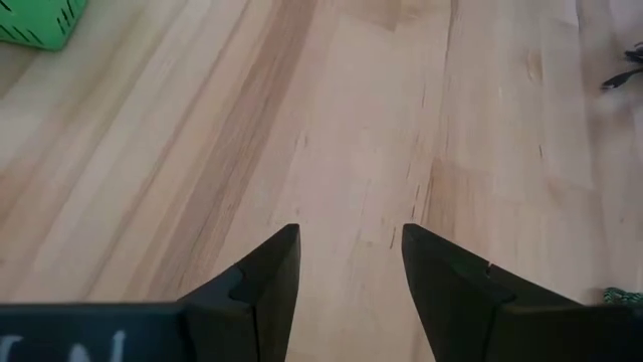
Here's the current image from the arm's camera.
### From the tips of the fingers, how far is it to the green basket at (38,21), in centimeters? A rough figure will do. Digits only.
19

